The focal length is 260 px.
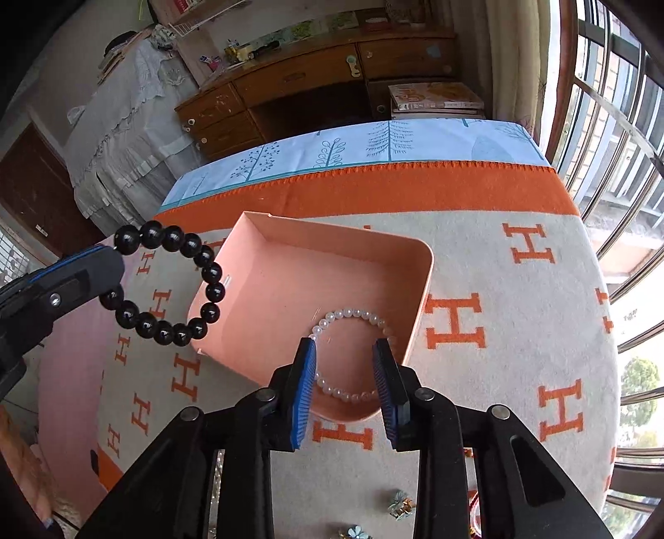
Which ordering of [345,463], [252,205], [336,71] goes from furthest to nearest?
1. [336,71]
2. [252,205]
3. [345,463]

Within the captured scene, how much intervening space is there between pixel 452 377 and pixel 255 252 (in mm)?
212

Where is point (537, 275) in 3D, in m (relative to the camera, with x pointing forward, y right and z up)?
(0.174, 0.167, 0.009)

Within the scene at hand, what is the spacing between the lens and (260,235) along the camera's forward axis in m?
0.246

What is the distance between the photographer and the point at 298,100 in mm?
837

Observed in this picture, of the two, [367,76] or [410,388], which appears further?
[367,76]

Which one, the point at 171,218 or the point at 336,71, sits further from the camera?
the point at 336,71

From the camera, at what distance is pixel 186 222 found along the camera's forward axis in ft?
1.101

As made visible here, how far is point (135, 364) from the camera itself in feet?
0.810

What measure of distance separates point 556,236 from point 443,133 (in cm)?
20.1

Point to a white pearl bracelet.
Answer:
(352,357)

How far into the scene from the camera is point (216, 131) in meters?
0.901

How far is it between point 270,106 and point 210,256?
42.71 inches

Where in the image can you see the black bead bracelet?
(167, 285)

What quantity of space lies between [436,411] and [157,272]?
0.396m

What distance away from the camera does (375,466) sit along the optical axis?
0.148 meters

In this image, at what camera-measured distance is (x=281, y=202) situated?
0.290 m

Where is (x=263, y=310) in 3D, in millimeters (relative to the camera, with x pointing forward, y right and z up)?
(223, -72, -23)

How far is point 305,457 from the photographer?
16.2cm
